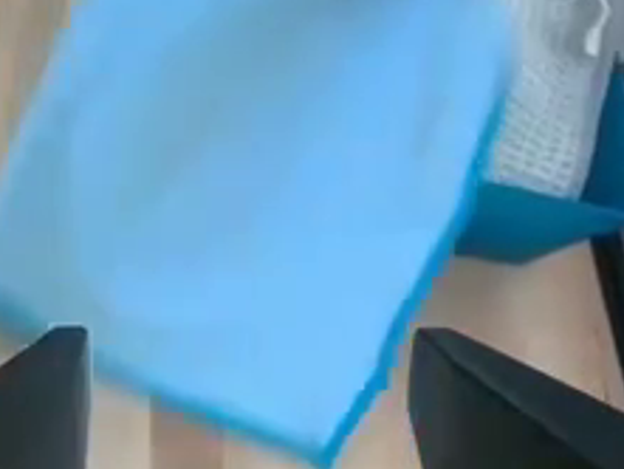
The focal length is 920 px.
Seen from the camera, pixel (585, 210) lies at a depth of 395 millimetres.
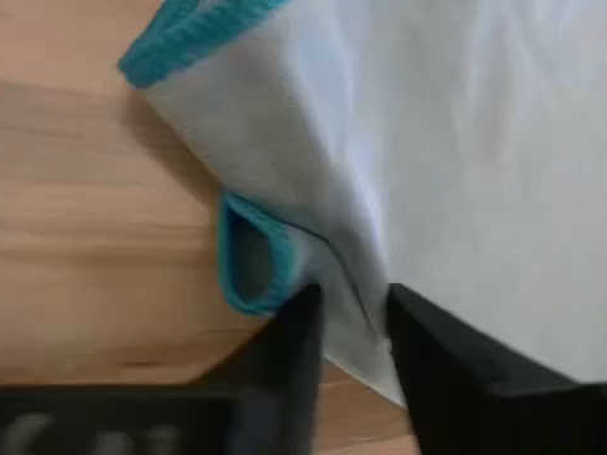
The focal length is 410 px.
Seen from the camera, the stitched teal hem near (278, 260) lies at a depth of 98 millimetres.
